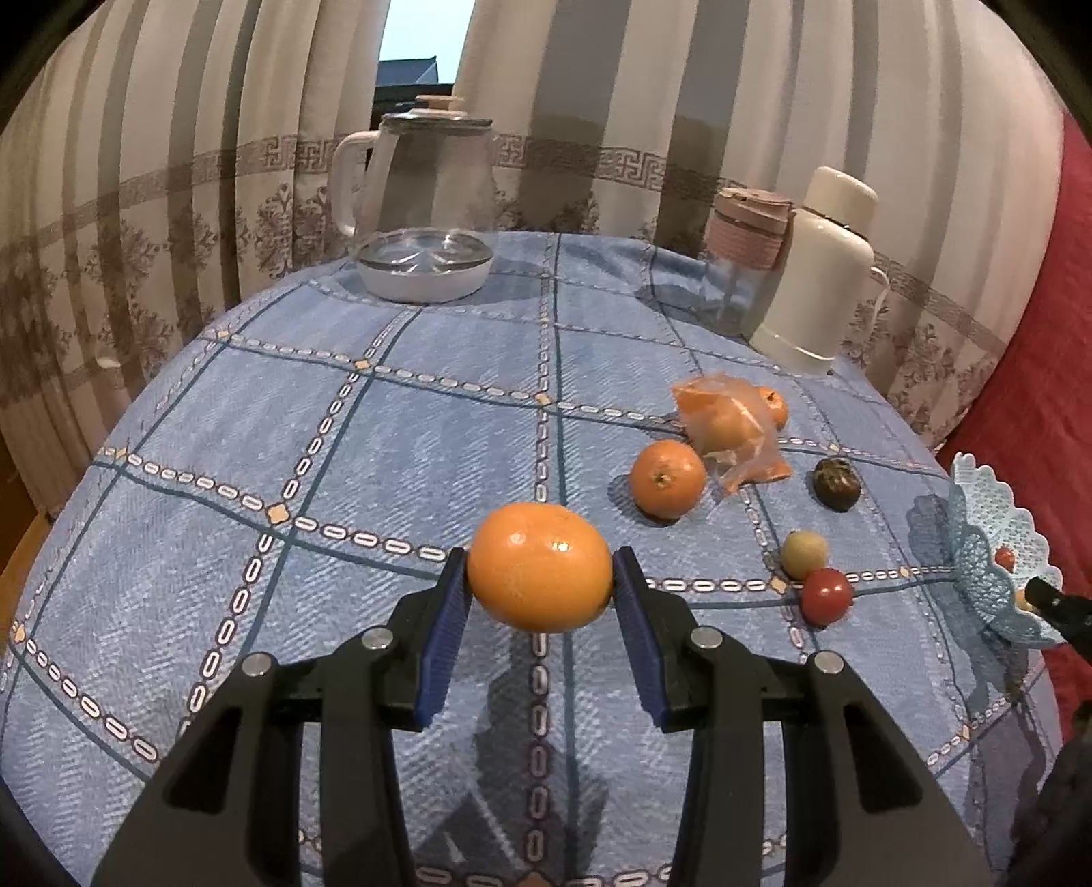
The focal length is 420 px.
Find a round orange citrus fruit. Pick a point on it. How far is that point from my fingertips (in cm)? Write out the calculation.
Where the fingertips would meet: at (540, 559), depth ≈ 13.1 cm
Round orange citrus fruit: at (540, 568), depth ≈ 10.2 cm
Forward = object depth − fingertip depth = 10.2 − 13.1 = -2.9 cm
Right of the fingertips ≈ 0.0 cm
Down from the fingertips ≈ -0.5 cm
Distance = √(forward² + right² + down²) = √((-2.9)² + 0.0² + (-0.5)²) = 2.9 cm
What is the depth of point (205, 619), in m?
0.121
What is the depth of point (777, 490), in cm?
24.9
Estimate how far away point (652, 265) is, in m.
0.507
